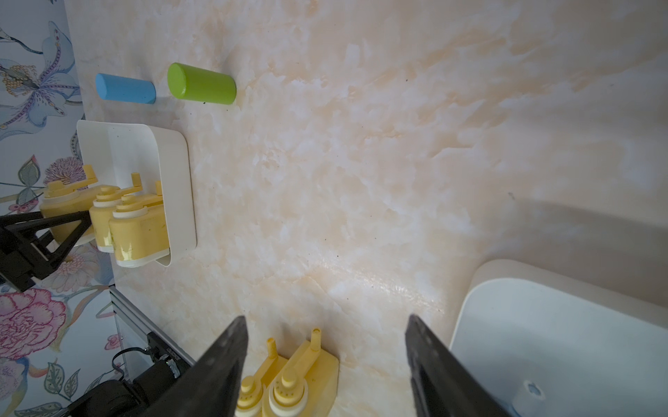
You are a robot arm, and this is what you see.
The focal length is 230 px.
Q1. Would moving the gripper 100 mm in its pointing direction leave it still before the yellow sharpener at <256, 383>? Write 1 for yes and 0 for no.
A1. 0

Q2. Along the approach direction, how far must the gripper still advance to reach the green cylinder at <196, 84>? Roughly is fine.
A2. About 179 mm.

Q3. How far is the small blue cylinder at <119, 89> laterally from where the fingertips are? Roughly is fine.
A3. 272 mm left.

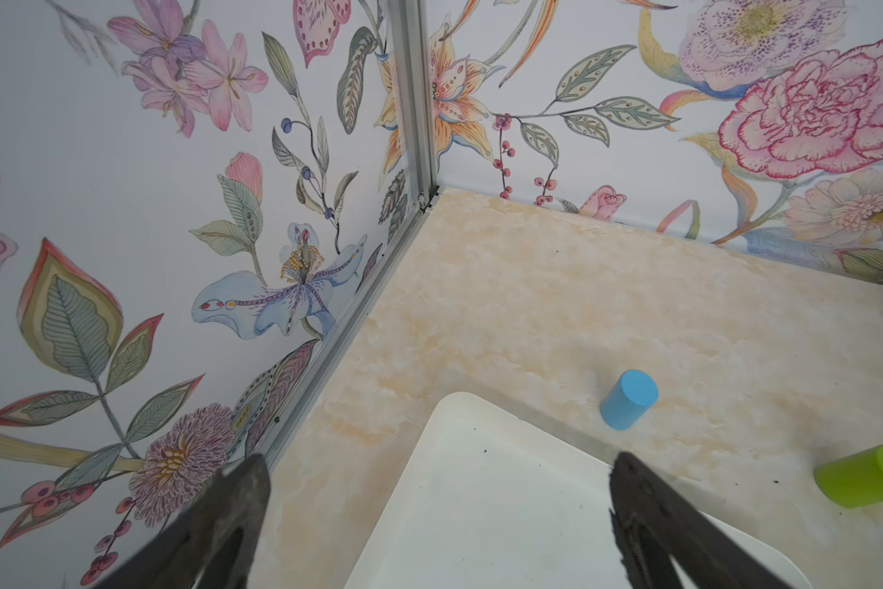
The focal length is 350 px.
Q4. Would moving the gripper 70 mm in its pointing direction leave it still before the white rectangular plastic tray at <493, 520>? Write 1 for yes and 0 for no.
A4. 1

Q5. Along the approach direction, how far must the gripper still advance to reach the small blue cylinder? Roughly is fine.
A5. About 151 mm.

Q6. How far is the small blue cylinder laterally from where the fingertips are? Roughly is fine.
A6. 157 mm right.

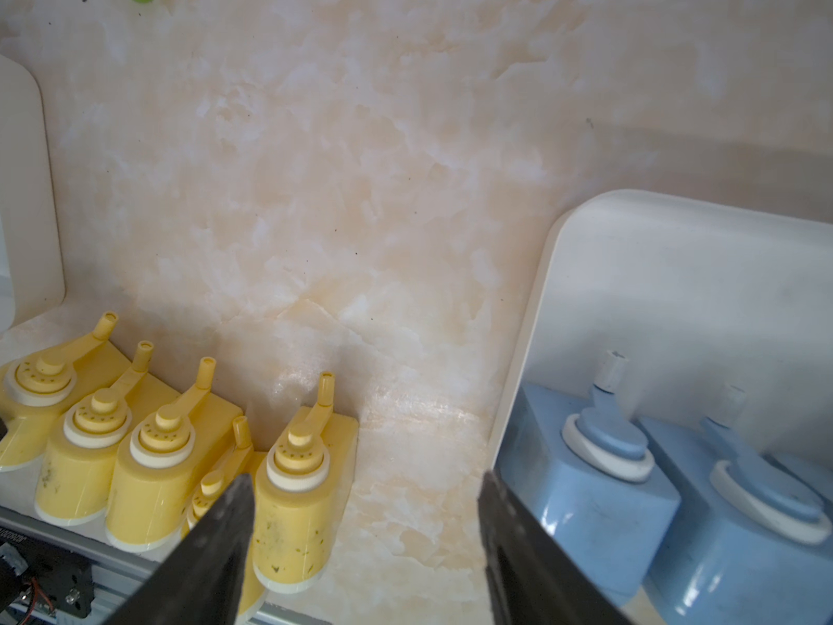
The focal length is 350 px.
Q7. Would moving the gripper 46 mm in its pointing direction leave it still before the yellow pencil sharpener at <306, 470>? Write 1 for yes and 0 for no.
A7. 1

Q8. Along the approach direction, how far must the gripper still advance to reach the light blue pencil sharpener at <577, 463>? Roughly is fine.
A8. About 46 mm.

Q9. How far is the yellow pencil sharpener at <306, 470> laterally from where the fingertips are? Roughly is fine.
A9. 33 mm left.

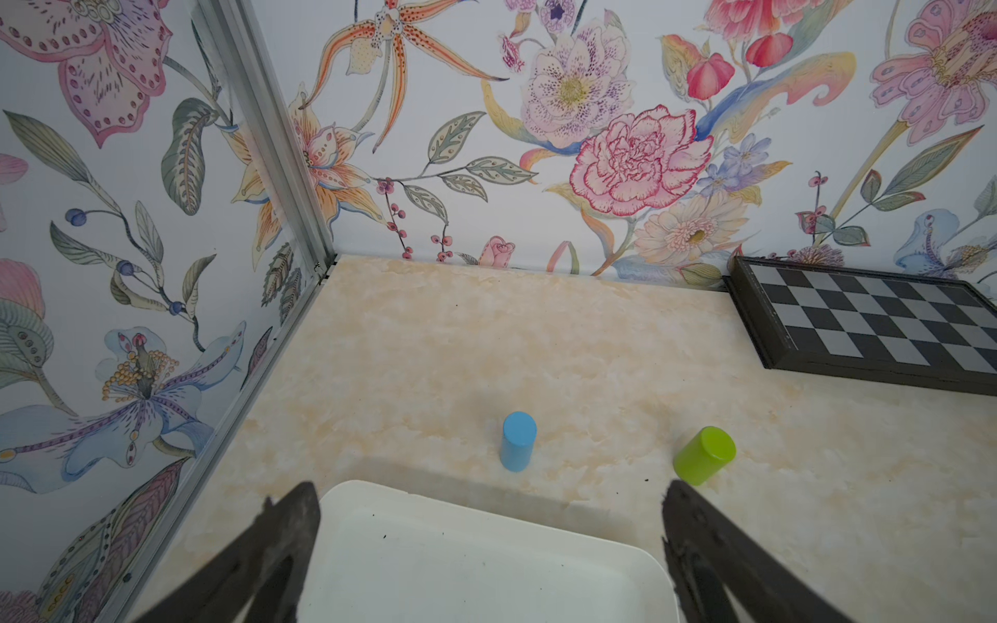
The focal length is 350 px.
Q10. Would moving the gripper 400 mm in its pointing direction leave it still before the green cylinder at <708, 452>? Write 1 for yes and 0 for no.
A10. 0

Q11. Along the approach direction, how far must the gripper still advance to reach the small blue cylinder at <517, 427>? Roughly is fine.
A11. About 163 mm.

Q12. How far is the green cylinder at <708, 452> laterally from where the fingertips are? Roughly is fine.
A12. 181 mm right.

